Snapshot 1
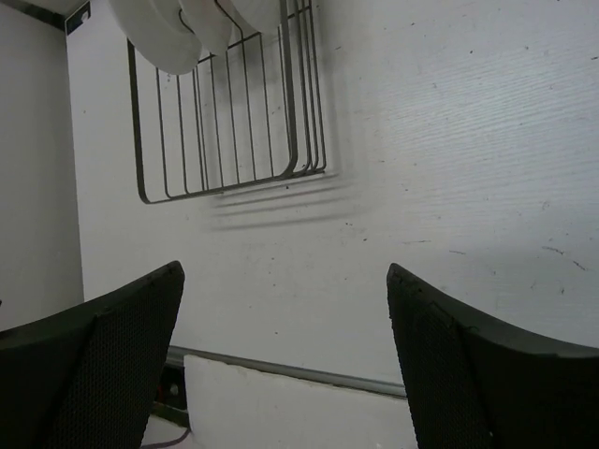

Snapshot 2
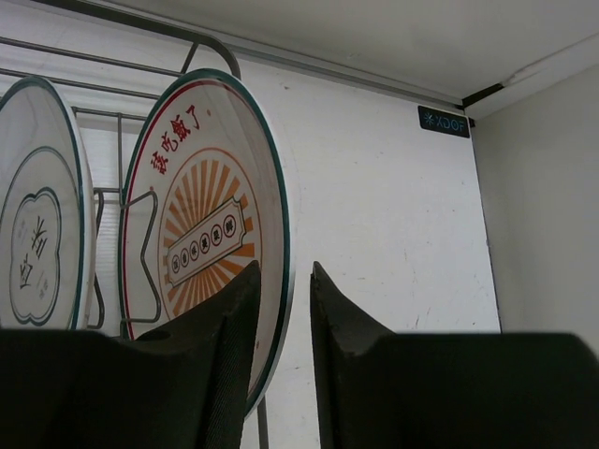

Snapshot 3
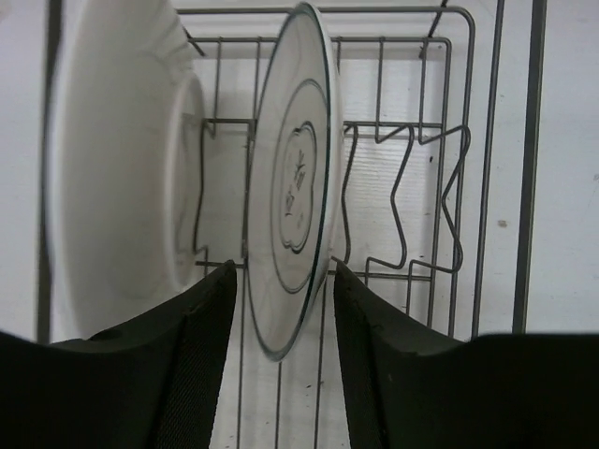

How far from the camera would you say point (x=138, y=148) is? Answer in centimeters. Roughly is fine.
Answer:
It's roughly 14 centimeters from the lens.
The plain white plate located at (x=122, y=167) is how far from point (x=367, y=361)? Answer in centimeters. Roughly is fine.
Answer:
Roughly 10 centimeters.
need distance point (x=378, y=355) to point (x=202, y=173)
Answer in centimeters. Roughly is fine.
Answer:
Around 26 centimeters, point to point.
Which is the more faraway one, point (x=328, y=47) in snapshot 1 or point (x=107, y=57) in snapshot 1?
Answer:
Point (x=107, y=57) in snapshot 1, by depth.
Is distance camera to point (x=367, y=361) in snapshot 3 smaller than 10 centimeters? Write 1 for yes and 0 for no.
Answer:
1
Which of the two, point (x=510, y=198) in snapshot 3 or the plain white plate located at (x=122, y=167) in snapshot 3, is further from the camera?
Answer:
The farther one is point (x=510, y=198) in snapshot 3.
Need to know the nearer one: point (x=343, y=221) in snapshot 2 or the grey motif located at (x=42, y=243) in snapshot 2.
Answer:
I'd say the grey motif located at (x=42, y=243) in snapshot 2.
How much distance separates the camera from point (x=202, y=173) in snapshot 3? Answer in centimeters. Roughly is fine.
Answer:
About 30 centimeters from the camera.
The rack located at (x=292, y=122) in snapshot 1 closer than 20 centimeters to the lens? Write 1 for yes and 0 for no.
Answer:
0
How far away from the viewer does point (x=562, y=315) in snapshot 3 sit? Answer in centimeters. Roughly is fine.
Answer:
That's 27 centimeters.
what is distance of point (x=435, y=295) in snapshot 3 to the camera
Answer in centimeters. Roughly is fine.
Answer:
I'd say 28 centimeters.
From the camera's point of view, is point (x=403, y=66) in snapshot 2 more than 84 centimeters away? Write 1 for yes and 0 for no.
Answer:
0
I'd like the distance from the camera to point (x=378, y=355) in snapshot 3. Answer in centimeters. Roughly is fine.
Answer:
About 7 centimeters.
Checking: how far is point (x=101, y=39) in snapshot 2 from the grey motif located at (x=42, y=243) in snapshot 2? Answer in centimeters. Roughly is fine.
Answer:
21 centimeters
